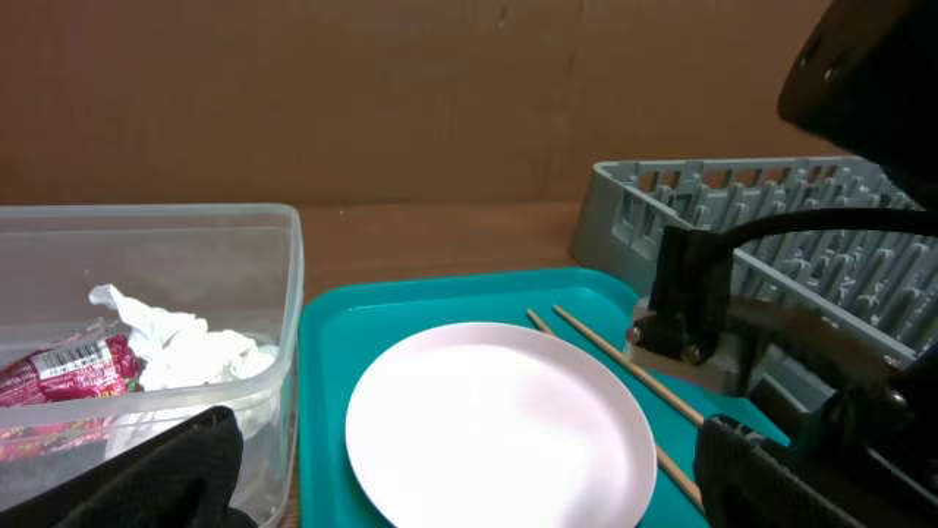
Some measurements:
> State the lateral offset of the teal serving tray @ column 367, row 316 with respect to the gripper tips.
A) right by 9 centimeters
B) left by 9 centimeters
B
> Measured only along the gripper's pointing direction, how far away from the fingertips is the teal serving tray?
A) 15 centimeters
B) 27 centimeters
B
